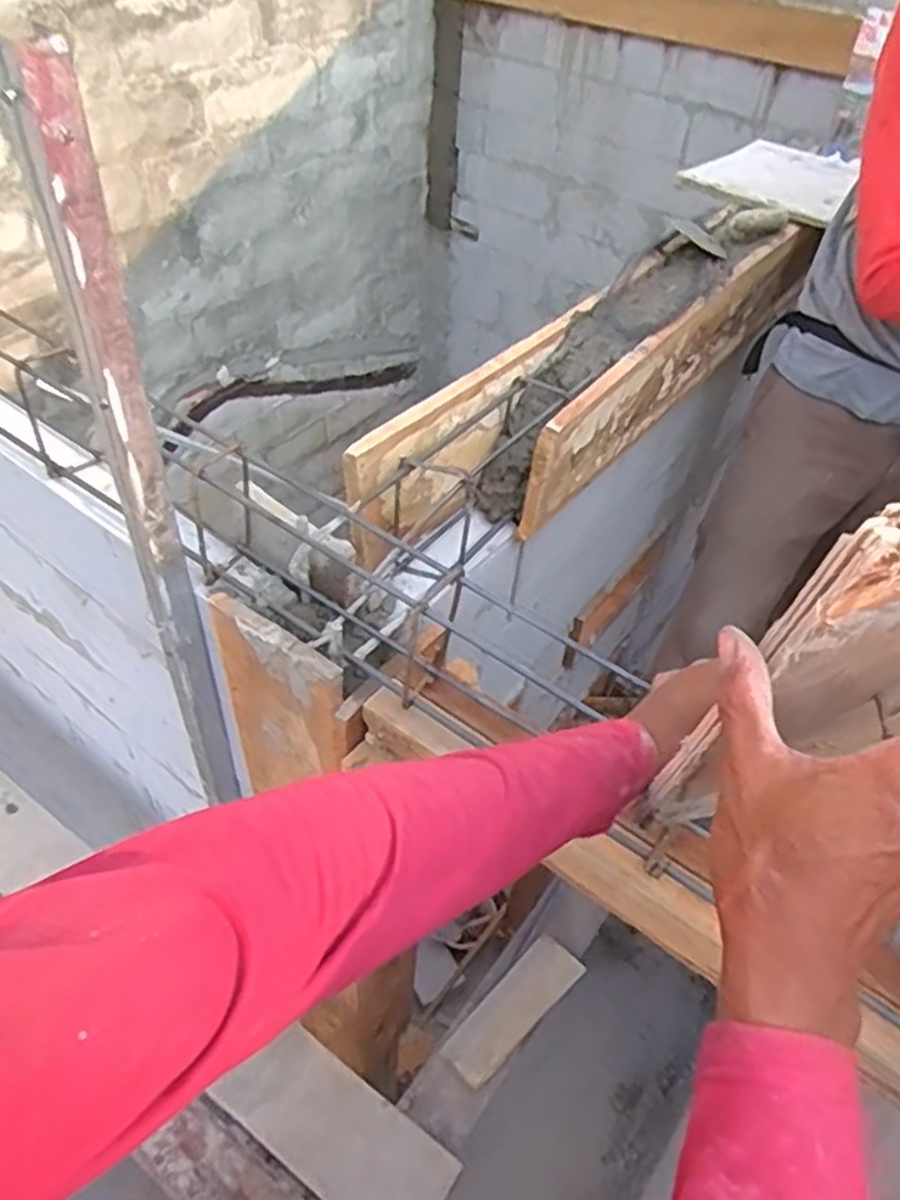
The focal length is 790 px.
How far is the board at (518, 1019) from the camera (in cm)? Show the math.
Opposite edges: (566, 949), (456, 1072)
Real size ≈ 28.9 cm
Size in the image = √((566 − 456)² + (1072 − 949)²) = 165 px
Distance = focal length × real size ÷ size in the image = 790 × 28.9 ÷ 165 = 138.4 cm
